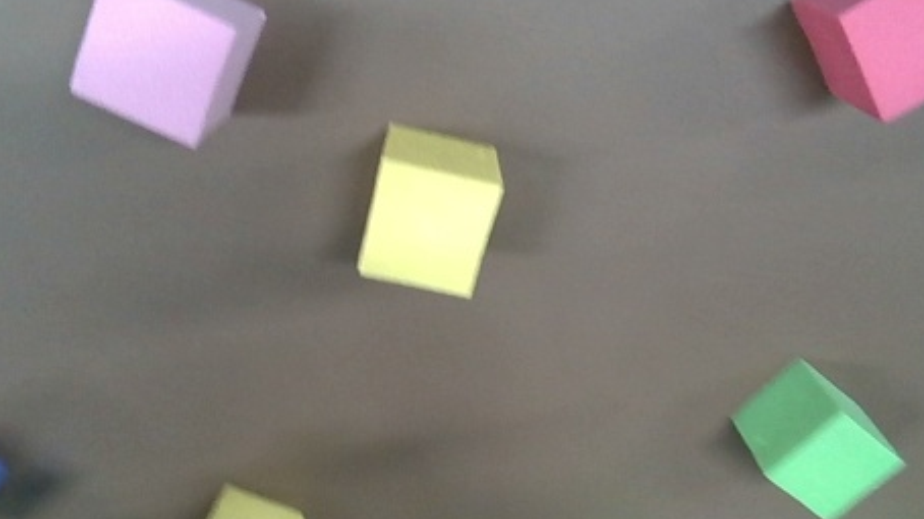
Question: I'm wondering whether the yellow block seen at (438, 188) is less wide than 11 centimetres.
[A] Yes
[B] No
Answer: [A] Yes

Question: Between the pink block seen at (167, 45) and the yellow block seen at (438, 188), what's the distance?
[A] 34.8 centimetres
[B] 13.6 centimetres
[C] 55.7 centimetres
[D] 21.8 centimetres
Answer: [B] 13.6 centimetres

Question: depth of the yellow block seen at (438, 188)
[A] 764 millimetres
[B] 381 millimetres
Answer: [B] 381 millimetres

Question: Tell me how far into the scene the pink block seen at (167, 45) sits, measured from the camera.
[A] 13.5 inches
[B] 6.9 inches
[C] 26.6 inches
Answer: [A] 13.5 inches

